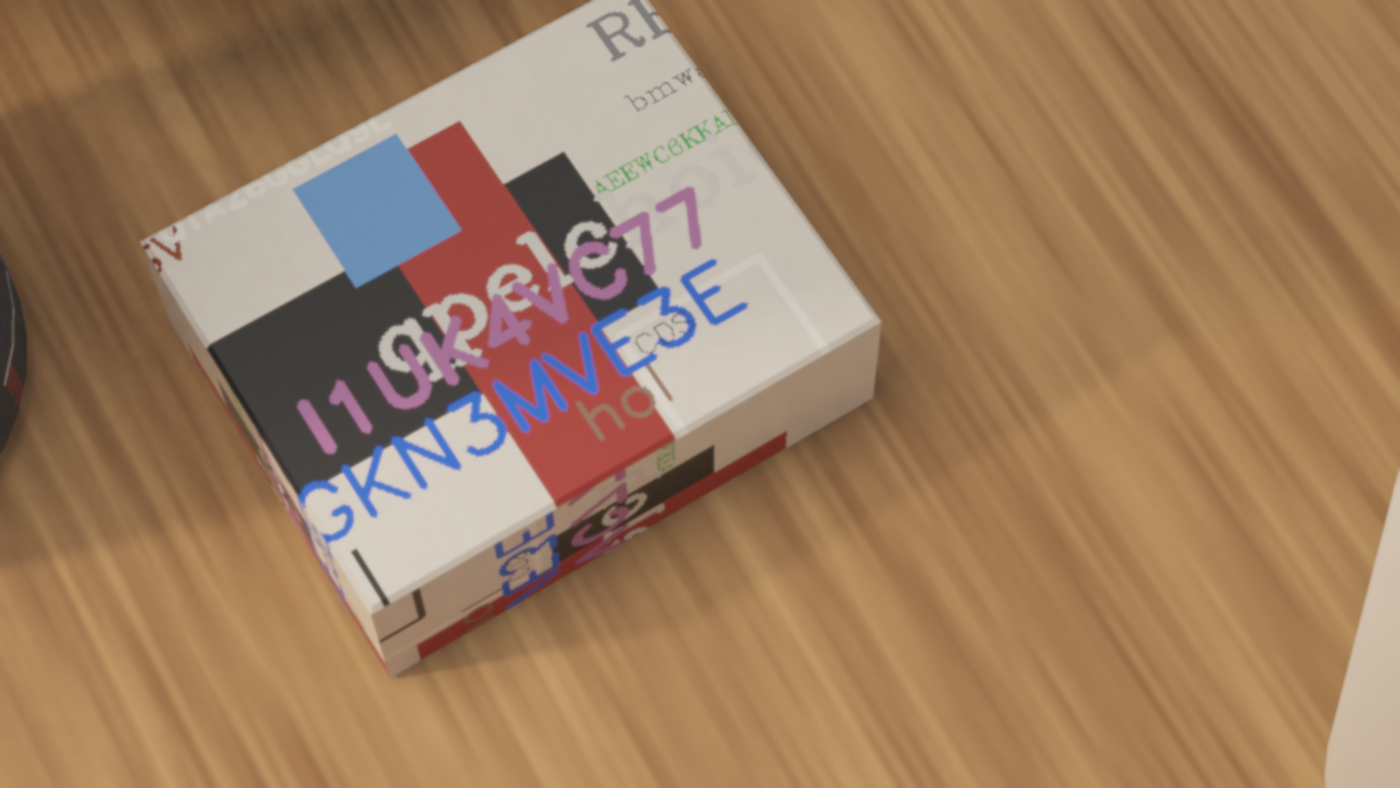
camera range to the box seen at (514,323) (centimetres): 43
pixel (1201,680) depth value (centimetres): 44
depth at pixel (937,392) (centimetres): 46
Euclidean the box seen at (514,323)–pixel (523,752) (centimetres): 6
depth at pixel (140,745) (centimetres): 43
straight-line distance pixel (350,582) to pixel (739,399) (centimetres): 6
